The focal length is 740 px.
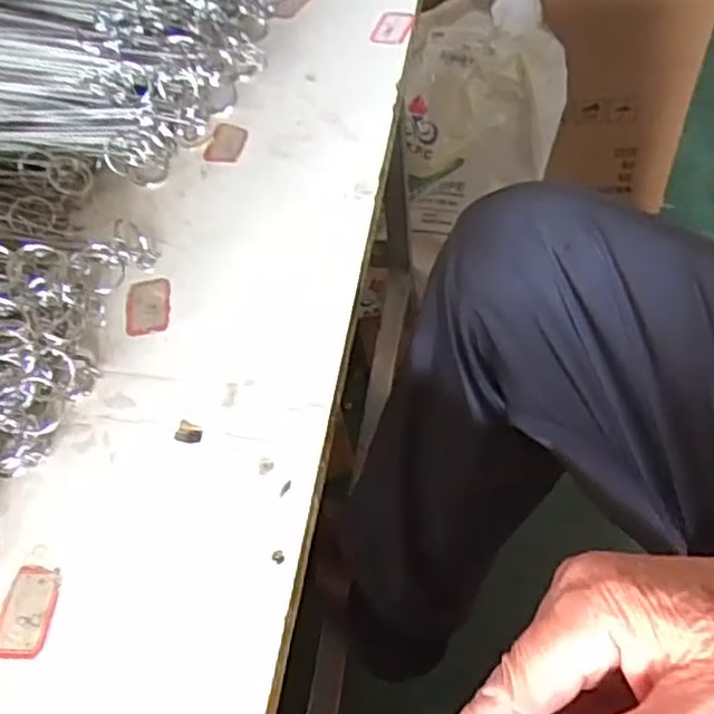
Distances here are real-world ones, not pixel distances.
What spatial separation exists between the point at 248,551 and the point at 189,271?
162 millimetres

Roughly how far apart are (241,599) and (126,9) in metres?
0.342

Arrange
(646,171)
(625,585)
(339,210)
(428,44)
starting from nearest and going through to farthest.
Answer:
1. (625,585)
2. (339,210)
3. (428,44)
4. (646,171)

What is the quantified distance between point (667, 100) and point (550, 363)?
2.660 ft

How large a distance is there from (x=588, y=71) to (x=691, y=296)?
0.729m

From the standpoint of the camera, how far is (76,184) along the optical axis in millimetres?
426

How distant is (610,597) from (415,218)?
0.902 meters

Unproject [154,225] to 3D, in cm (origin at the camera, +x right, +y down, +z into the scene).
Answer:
(-11.5, -7.5, 42.2)

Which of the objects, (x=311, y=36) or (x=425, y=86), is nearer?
(x=311, y=36)

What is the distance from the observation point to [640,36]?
98.3 cm

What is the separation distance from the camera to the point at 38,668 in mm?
283

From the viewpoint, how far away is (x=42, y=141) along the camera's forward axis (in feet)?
1.368

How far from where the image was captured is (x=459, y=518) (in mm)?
586

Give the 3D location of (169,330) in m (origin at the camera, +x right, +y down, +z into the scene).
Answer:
(-0.095, -0.013, 0.374)

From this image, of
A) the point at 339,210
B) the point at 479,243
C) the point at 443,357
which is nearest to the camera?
the point at 339,210

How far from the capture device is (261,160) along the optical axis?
0.449 meters

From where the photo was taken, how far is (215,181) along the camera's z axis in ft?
1.431

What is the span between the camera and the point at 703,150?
4.181 feet

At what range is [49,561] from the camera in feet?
1.010

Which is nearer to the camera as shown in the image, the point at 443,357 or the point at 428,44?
the point at 443,357

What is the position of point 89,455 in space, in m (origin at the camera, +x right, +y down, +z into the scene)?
(-0.121, 0.045, 0.336)

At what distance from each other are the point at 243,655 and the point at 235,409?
0.109 metres

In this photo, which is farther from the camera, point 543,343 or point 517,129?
point 517,129
